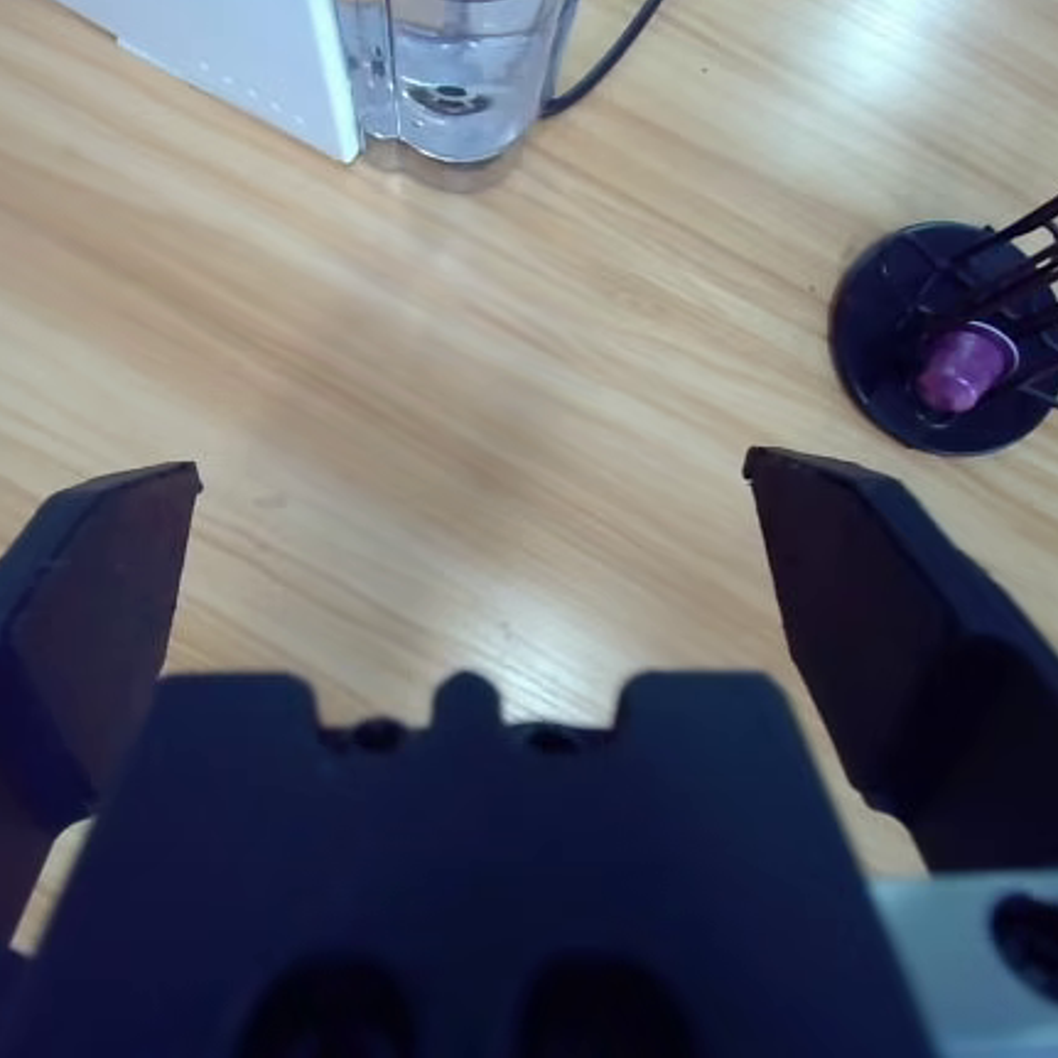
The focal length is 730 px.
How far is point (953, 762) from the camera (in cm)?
7.7
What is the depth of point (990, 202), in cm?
35.0
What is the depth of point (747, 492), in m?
0.331
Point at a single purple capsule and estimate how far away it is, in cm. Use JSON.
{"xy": [958, 359], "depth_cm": 29.7}
